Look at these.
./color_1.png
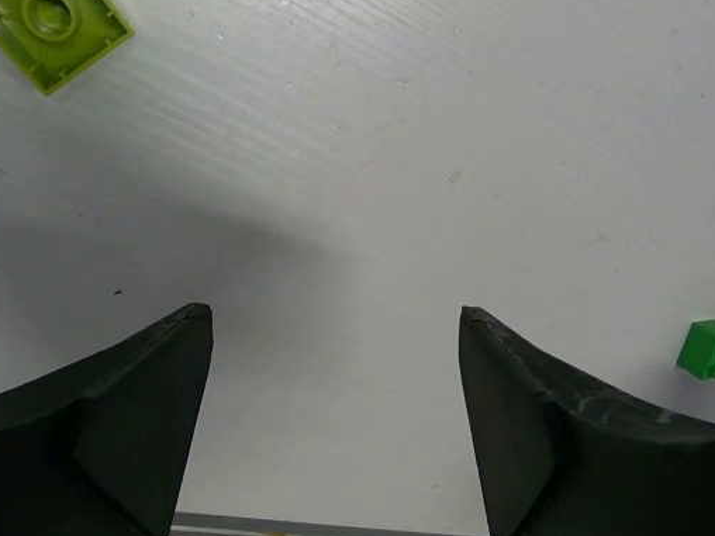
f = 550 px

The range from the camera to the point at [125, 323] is 22 cm.
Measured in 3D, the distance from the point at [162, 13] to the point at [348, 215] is 10 cm.
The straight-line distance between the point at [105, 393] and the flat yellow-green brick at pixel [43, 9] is 12 cm.
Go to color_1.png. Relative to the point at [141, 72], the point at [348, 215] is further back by 5 cm.
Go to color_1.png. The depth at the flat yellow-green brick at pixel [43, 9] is 15 cm.
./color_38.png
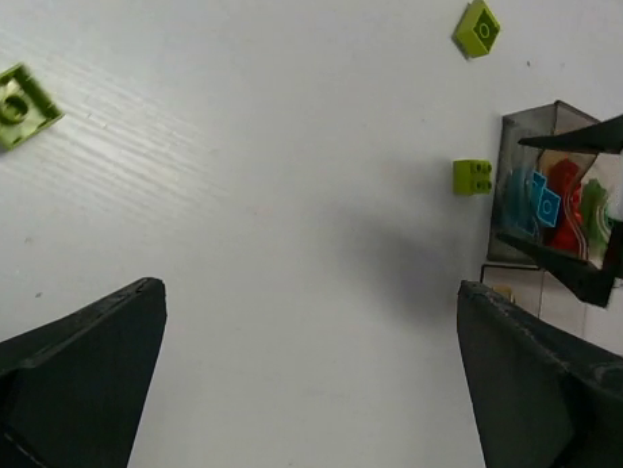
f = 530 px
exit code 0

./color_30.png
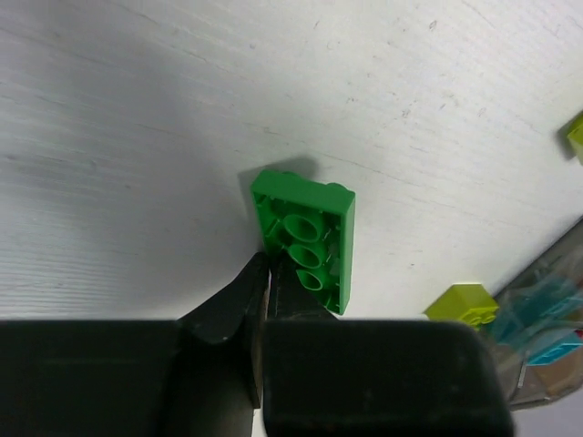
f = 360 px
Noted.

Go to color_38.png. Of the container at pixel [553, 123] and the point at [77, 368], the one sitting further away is the container at pixel [553, 123].
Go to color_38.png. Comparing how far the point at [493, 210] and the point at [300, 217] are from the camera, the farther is the point at [493, 210].
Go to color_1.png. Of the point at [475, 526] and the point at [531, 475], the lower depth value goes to the point at [531, 475].
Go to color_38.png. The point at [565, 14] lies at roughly 61 cm from the camera.
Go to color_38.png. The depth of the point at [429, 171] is 48 cm.
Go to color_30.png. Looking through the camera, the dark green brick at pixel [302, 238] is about 12 cm away.
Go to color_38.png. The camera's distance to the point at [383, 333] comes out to 45 cm.
